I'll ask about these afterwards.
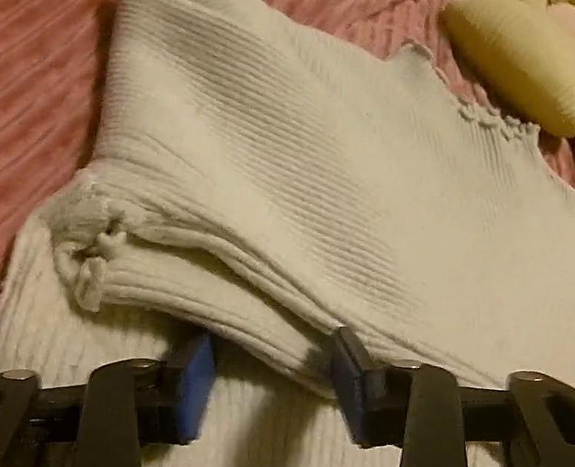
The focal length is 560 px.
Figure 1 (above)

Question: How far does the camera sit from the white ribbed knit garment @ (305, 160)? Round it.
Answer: 20 cm

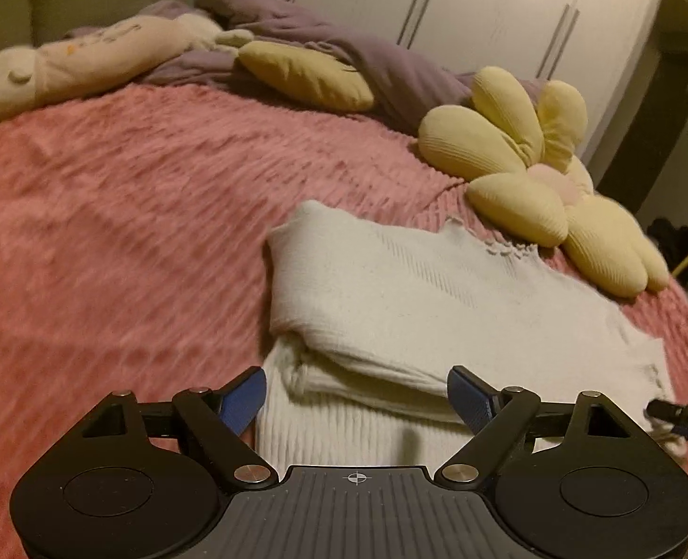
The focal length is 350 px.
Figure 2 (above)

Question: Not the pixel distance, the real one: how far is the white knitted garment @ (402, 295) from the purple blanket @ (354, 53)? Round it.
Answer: 61 cm

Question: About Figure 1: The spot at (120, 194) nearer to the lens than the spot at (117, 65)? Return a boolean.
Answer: True

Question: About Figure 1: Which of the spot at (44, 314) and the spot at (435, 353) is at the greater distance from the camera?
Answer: The spot at (435, 353)

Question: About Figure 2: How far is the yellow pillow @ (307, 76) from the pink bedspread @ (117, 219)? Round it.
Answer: 46 cm

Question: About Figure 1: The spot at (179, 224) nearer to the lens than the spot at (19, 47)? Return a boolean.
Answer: True

